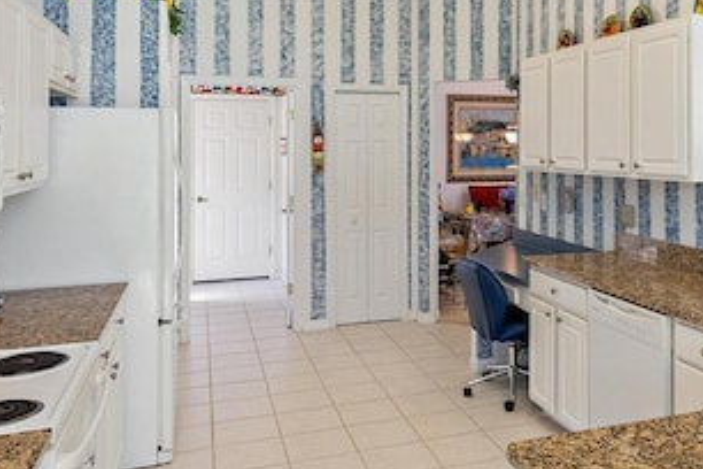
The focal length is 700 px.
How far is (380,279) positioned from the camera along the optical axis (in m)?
6.24

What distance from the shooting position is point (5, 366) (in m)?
2.37

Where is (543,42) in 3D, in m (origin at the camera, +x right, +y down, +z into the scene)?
(1.34, -1.34, 4.63)

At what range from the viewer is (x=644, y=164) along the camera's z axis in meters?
3.09

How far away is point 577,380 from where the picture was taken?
3.36m

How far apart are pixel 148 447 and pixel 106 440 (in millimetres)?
770

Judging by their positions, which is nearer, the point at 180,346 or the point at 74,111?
the point at 74,111

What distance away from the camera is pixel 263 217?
8196 mm

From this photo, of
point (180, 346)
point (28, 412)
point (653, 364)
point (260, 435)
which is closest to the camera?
point (28, 412)

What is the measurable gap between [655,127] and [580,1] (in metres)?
1.47

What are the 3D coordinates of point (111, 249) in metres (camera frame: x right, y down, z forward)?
(-1.09, 0.05, 3.51)

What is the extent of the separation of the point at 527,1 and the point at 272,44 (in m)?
2.21

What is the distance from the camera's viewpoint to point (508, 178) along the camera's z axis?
807 cm

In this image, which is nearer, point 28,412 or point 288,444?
point 28,412

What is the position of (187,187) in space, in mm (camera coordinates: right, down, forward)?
(-1295, -410, 5959)

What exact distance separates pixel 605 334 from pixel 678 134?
3.09ft

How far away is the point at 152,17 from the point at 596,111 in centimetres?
242

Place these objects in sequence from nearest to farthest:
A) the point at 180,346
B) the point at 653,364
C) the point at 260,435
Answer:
the point at 653,364, the point at 260,435, the point at 180,346

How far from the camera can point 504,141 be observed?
8.04 m

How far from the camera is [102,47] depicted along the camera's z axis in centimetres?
386

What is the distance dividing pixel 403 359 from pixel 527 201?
1452mm

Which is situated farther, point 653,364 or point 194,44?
point 194,44

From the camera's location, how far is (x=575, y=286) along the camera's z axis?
3.31m
